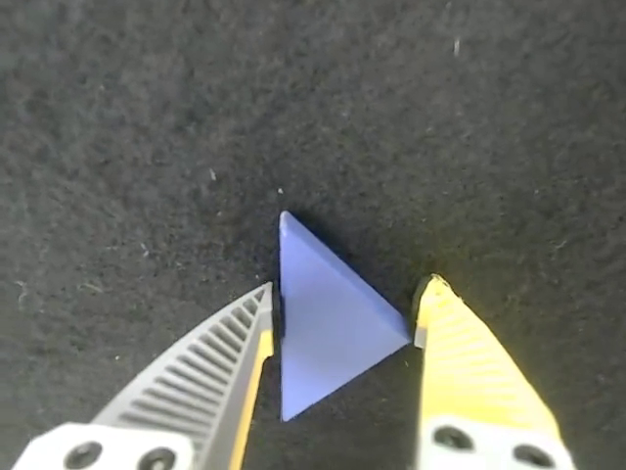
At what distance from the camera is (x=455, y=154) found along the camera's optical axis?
0.343 ft

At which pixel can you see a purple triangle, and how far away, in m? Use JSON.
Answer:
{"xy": [328, 334], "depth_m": 0.125}

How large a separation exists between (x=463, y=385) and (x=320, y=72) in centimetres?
7.2

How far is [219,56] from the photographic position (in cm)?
9.6

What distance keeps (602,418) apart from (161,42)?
17.0 centimetres

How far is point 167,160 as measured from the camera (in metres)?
0.108

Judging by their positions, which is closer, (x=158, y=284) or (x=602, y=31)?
(x=602, y=31)

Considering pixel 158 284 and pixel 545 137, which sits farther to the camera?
pixel 158 284

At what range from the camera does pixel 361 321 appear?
0.400 ft

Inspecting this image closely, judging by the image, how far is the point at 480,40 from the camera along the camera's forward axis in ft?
0.305

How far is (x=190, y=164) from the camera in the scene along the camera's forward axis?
10.8cm

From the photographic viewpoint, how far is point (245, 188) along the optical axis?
111mm

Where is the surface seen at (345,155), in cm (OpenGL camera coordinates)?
(0.8, 2.0, -10.6)

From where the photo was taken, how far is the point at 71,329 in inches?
5.24

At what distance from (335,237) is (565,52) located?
0.066 m

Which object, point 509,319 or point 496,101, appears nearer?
point 496,101

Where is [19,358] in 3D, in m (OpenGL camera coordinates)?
(-0.092, -0.038, -0.138)

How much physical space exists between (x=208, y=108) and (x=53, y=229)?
0.186 feet
